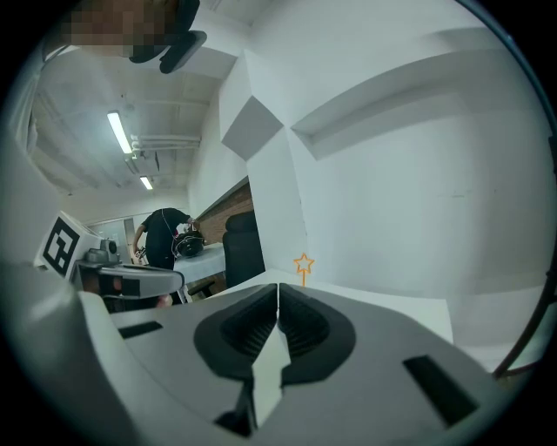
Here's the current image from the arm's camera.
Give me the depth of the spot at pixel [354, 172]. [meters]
0.517
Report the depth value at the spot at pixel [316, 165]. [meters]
0.643
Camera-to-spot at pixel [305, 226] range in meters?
0.541
